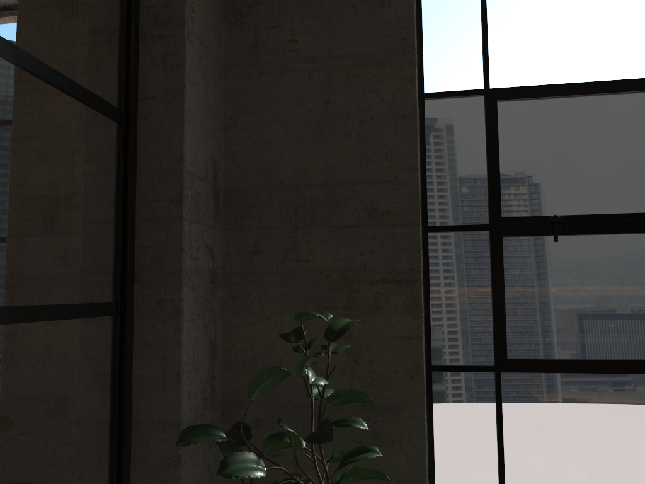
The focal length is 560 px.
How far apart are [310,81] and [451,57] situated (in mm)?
671

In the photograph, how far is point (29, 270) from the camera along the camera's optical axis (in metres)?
1.67

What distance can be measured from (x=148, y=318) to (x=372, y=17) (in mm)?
1687

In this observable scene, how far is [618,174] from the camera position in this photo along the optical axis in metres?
2.44

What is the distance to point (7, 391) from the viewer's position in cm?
157

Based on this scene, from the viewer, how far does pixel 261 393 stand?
191cm

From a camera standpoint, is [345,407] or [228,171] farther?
[228,171]

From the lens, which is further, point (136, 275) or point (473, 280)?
point (473, 280)

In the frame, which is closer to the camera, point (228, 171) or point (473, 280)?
point (473, 280)

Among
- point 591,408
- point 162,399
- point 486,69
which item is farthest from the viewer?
point 486,69

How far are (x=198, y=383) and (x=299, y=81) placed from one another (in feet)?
4.73

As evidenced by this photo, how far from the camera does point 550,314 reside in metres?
2.44

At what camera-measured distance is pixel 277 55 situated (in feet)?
8.77

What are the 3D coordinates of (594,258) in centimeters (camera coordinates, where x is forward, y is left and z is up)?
(243, -118, -7)

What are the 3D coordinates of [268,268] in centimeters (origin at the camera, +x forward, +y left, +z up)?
(259, 25, -12)

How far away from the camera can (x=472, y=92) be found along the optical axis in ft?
8.43

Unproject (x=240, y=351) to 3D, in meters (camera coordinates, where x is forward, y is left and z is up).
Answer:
(2.58, 0.38, -0.50)

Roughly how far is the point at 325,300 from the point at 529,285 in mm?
903

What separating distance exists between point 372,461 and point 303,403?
0.39m

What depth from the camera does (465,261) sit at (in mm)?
2517

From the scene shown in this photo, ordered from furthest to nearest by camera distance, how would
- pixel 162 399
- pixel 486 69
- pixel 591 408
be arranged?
1. pixel 486 69
2. pixel 591 408
3. pixel 162 399

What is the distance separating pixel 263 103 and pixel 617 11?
1.65 metres

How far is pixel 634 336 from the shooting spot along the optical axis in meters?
2.37
